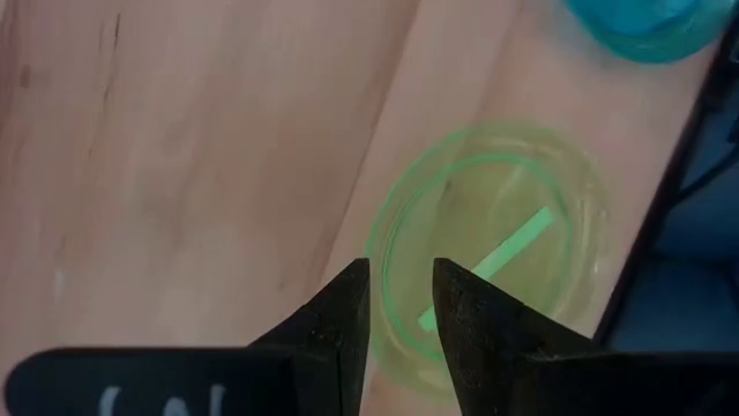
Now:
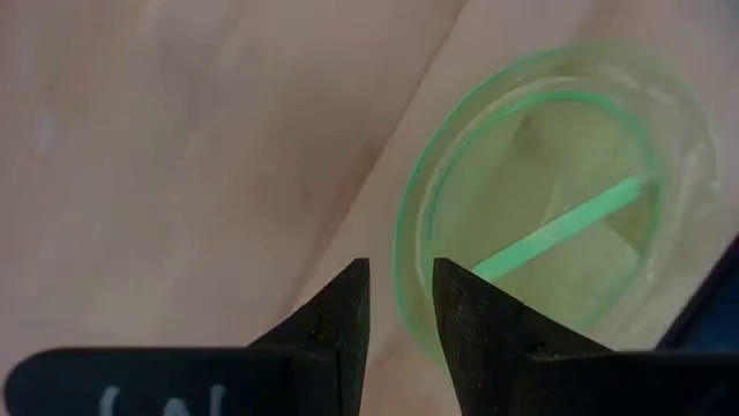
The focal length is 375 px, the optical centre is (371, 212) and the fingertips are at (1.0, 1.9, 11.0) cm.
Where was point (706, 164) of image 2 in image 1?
[596, 199]
